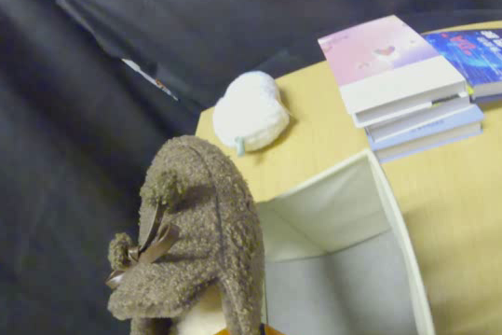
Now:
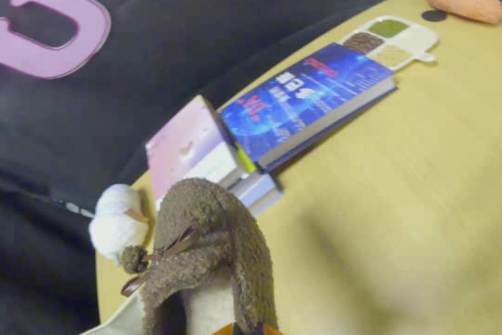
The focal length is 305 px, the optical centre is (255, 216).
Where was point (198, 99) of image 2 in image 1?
[393, 18]
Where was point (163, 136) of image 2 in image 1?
[345, 36]
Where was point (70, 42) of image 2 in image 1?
out of view
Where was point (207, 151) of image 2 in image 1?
[417, 59]
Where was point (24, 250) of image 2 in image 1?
[106, 122]
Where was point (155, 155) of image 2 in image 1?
[333, 49]
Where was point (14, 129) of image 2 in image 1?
out of view
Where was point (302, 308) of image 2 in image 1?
[487, 257]
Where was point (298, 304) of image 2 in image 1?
[483, 252]
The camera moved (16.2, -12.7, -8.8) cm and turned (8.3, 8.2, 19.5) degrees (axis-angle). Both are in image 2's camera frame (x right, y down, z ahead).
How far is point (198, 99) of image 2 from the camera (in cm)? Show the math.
Match in image 1: (393, 18)
Lens distortion: too large to triangulate
Estimated depth ≈ 54.2 cm
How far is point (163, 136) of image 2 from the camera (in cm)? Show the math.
Match in image 1: (345, 36)
Lens distortion: too large to triangulate
Estimated depth ≈ 55.1 cm
